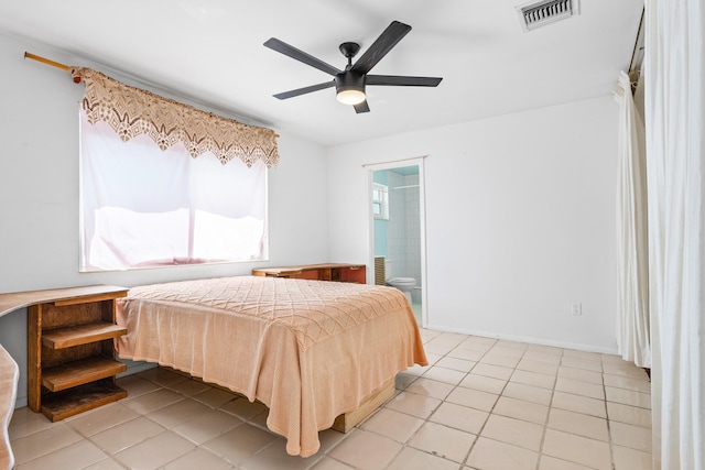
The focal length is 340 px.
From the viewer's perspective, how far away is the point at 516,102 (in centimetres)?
349

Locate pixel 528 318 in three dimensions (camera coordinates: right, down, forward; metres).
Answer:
(1.89, 0.90, 3.67)

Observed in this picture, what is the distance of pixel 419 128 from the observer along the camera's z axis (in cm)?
429

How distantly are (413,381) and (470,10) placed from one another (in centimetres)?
261

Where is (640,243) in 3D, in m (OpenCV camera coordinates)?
(2.15, 0.07, 2.55)

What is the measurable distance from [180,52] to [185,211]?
4.72 ft

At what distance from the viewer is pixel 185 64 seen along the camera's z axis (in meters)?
2.69

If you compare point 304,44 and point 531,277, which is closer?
point 304,44

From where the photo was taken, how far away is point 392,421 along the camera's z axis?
2.10 metres

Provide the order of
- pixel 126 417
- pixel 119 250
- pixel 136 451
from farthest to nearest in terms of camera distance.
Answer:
pixel 119 250, pixel 126 417, pixel 136 451

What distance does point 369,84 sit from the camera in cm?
238

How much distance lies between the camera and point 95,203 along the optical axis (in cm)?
271

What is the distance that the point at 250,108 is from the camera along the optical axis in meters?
3.62

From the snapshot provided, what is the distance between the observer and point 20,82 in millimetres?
2369

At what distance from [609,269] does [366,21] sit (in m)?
3.16

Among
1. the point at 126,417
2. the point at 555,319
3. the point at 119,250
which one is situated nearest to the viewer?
the point at 126,417

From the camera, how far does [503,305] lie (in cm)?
380

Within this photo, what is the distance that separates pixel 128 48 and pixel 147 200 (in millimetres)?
1201

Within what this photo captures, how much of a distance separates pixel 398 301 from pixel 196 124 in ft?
8.17

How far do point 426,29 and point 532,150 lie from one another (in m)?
2.05

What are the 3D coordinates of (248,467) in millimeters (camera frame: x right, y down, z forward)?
(-513, 1146, 1685)

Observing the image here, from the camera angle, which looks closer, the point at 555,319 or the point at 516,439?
the point at 516,439
